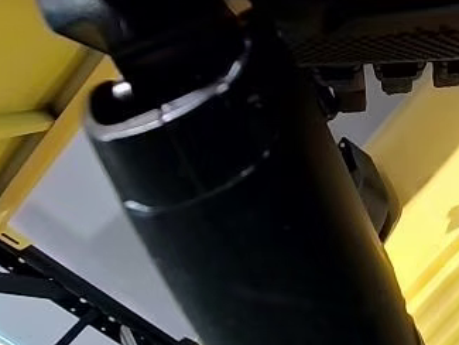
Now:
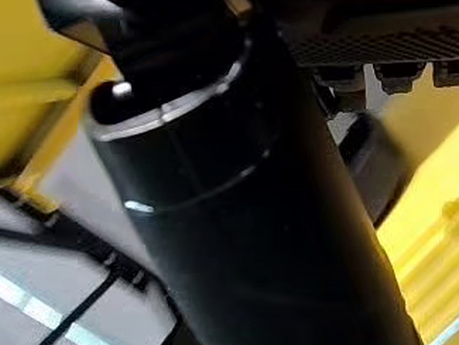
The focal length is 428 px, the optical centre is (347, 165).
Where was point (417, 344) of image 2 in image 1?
on the gripper
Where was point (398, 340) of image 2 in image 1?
on the gripper
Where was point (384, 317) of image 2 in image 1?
on the gripper
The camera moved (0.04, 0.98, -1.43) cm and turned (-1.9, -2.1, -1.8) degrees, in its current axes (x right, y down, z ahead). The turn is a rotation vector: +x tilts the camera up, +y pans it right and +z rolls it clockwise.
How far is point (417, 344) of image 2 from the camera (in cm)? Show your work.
In image 1: it moves with the camera, so can't triangulate
Depth ~ 8.5 cm
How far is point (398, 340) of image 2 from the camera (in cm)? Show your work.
In image 1: it moves with the camera, so can't triangulate
Depth ~ 7.5 cm
